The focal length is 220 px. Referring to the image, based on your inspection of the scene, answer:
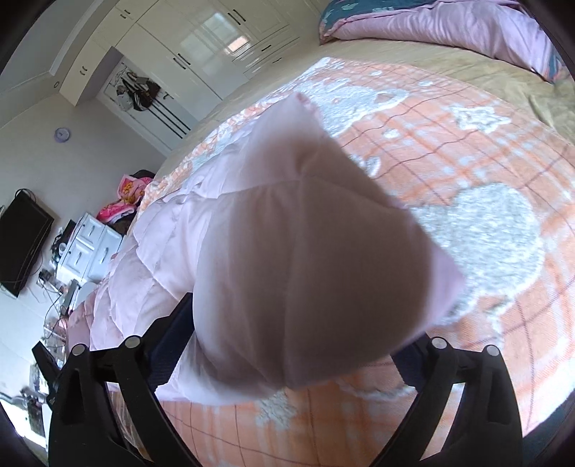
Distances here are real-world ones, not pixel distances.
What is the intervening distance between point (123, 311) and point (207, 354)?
0.417 ft

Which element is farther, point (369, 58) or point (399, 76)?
point (369, 58)

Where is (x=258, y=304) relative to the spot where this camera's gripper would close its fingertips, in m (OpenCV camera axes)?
(-0.012, -0.011, -0.049)

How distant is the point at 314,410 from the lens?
11.6 cm

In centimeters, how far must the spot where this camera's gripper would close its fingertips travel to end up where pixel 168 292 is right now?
8.1

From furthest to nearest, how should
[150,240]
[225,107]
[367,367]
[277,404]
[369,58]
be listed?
[225,107] → [369,58] → [150,240] → [277,404] → [367,367]

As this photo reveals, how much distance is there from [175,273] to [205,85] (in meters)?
2.721

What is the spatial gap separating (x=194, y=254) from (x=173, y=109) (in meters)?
3.375

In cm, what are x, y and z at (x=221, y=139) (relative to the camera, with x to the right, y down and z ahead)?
(-19.8, -29.7, 61.3)

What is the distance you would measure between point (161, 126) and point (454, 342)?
370.7cm

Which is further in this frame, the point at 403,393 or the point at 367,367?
the point at 367,367

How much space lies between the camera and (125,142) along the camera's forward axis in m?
2.336

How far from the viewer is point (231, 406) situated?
0.150 metres

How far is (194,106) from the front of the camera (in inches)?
85.35

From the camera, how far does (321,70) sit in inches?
19.64

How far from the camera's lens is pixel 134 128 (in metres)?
2.552

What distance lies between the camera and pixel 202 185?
156mm

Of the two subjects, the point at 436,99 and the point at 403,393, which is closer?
the point at 403,393

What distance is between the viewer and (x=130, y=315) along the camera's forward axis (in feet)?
0.468

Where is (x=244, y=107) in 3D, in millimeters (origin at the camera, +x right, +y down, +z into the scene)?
(-163, -503, 749)

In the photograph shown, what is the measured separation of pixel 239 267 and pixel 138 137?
3.753 m

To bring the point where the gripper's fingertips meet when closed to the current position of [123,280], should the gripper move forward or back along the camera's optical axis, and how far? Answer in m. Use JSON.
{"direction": "forward", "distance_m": 0.041}

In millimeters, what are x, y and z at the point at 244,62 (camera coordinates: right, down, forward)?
(-465, -1957, 1889)

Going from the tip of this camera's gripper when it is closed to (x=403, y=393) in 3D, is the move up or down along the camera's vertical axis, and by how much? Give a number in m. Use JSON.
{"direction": "down", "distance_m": 0.054}

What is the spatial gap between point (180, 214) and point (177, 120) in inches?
133.37

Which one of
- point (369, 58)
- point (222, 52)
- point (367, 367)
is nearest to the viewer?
point (367, 367)

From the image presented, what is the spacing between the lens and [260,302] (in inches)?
3.17
